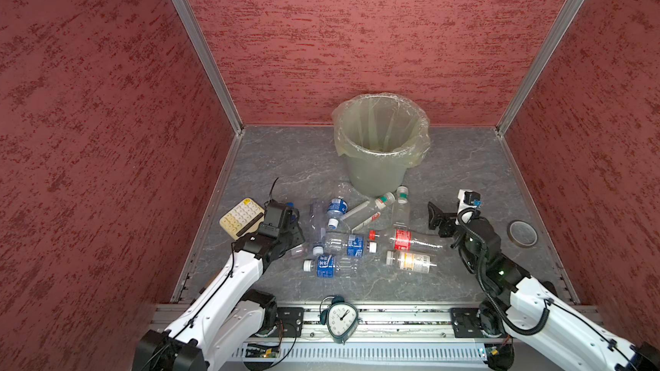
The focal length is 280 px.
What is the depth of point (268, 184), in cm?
106.2
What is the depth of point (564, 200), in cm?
90.2
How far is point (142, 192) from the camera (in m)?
0.729
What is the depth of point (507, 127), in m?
1.233
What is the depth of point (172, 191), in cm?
84.5
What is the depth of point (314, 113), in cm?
121.5
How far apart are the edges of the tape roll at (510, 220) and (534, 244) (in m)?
0.097
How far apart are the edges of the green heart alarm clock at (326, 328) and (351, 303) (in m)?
0.084
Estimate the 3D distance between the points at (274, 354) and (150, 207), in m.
0.517
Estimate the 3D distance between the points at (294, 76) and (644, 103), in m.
1.028
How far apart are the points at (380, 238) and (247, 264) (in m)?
0.457
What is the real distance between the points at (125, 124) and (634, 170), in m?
1.243
